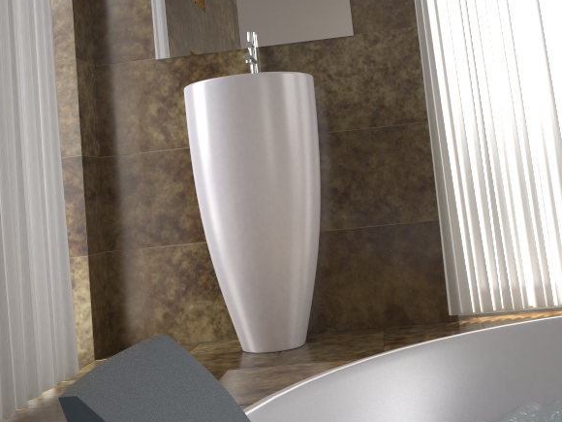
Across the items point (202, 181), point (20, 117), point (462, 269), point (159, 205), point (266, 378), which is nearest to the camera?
point (266, 378)

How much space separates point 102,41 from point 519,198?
1.68 metres

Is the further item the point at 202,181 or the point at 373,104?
the point at 373,104

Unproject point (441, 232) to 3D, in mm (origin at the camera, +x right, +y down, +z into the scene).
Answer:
(569, 70, 3036)

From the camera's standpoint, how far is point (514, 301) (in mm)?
3006

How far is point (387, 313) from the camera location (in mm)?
3115

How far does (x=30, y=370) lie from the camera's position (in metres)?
2.37

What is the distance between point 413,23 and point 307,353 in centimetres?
125

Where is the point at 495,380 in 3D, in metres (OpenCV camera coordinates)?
(0.38, 0.29, 1.57)

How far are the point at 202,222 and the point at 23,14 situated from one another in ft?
3.50

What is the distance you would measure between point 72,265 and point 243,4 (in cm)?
115

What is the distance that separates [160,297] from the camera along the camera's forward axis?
321 cm

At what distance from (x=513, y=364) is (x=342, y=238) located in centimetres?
155

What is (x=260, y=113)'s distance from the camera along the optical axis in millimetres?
2710

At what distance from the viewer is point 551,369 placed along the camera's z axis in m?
1.61

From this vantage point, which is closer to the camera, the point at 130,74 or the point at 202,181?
the point at 202,181

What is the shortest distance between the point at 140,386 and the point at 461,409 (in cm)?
74

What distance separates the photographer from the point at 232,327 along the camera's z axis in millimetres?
3185

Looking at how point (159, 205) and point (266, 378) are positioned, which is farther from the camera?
point (159, 205)

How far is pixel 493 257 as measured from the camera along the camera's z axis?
302 cm

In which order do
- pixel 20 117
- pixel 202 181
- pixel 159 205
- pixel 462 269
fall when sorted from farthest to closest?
pixel 159 205
pixel 462 269
pixel 202 181
pixel 20 117

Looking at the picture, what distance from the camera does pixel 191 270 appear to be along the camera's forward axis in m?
3.20

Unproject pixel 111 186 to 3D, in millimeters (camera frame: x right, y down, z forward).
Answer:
(-646, -95, 3228)
